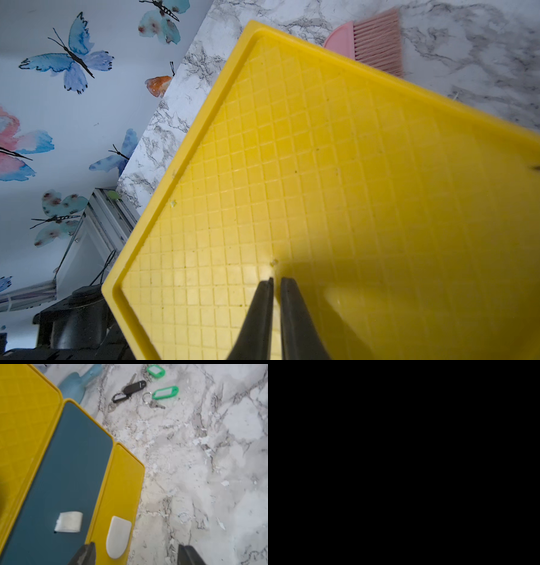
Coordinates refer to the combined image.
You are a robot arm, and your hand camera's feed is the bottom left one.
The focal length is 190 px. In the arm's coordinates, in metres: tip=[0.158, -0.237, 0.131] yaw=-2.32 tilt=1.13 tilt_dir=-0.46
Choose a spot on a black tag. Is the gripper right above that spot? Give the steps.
Black tag: pixel (133, 387)
Where the gripper would land: (199, 564)
Gap right in the image ≈ -0.067 m
Gap up in the image ≈ 0.271 m
Image right, in the arm's axes = (cos(yaw), sin(yaw)) = (cos(-2.32), sin(-2.32)) = (-0.681, -0.732)
Image up, in the arm's axes = (-sin(yaw), cos(yaw)) = (0.732, -0.681)
Move = gap right × image right + gap up × image up = -0.067 × (-0.681, -0.732) + 0.271 × (0.732, -0.681) = (0.244, -0.136) m
New position = tip + move = (0.158, -0.237) + (0.244, -0.136) = (0.402, -0.373) m
Distance to move = √(0.244² + (-0.136)²) = 0.279 m
Lined up (within 0.02 m)? 0.279 ≥ 0.02, so no
